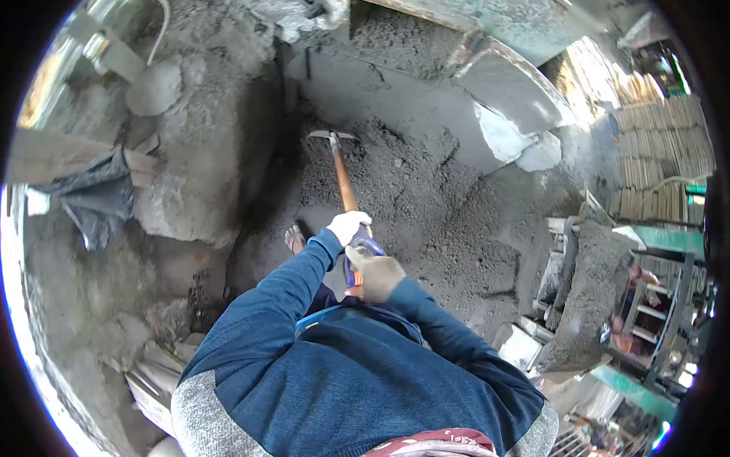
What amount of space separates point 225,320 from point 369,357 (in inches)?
8.18

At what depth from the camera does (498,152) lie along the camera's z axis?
1.01 m

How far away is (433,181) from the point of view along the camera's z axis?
1.21 m

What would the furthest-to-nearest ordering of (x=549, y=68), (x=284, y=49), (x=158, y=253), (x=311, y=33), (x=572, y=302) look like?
(x=549, y=68)
(x=158, y=253)
(x=284, y=49)
(x=311, y=33)
(x=572, y=302)

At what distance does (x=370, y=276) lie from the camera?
0.47 m

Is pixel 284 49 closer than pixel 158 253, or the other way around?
pixel 284 49

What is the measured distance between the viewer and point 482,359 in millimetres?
326

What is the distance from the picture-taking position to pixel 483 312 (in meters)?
1.34

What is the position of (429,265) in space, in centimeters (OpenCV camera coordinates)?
(39.4, 22.7, 139.6)

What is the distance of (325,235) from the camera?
1.752ft

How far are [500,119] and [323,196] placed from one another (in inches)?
38.51

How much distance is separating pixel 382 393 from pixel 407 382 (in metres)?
0.03

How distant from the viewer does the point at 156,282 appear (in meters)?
0.90

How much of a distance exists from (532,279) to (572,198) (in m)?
0.77

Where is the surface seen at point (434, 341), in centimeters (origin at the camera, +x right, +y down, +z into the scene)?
(14.1, 22.9, 42.5)

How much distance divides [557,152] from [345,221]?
4.207 ft

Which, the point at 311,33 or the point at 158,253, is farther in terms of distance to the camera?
the point at 158,253

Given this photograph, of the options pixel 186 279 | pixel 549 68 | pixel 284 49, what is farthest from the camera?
pixel 549 68

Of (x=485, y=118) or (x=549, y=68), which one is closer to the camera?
(x=485, y=118)

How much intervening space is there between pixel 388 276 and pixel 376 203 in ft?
2.81

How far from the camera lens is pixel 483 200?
1393mm

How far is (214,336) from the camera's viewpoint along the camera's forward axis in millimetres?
231

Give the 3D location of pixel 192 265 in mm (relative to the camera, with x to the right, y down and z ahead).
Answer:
(-938, 201, 1022)
